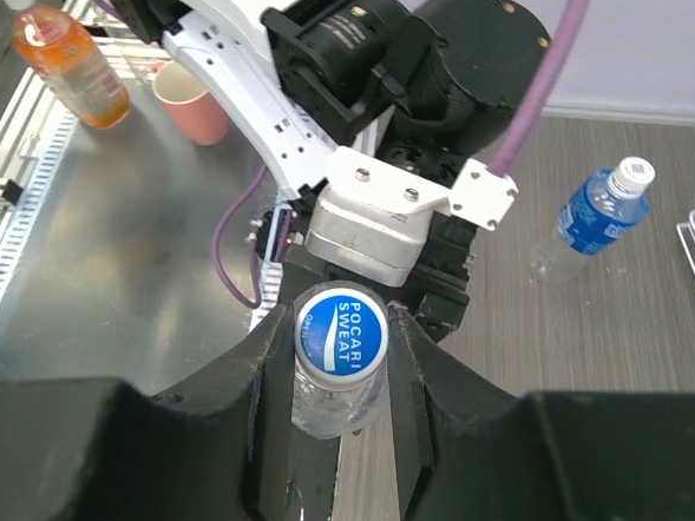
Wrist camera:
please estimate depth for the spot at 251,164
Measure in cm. 67.1 cm.
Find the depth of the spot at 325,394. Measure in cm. 14.1 cm.
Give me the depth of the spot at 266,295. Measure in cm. 59.1 cm.
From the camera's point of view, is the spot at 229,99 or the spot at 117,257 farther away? The spot at 117,257.
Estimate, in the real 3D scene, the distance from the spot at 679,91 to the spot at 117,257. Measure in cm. 86.3 cm.
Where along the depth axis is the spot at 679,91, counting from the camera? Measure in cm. 69.7 cm.
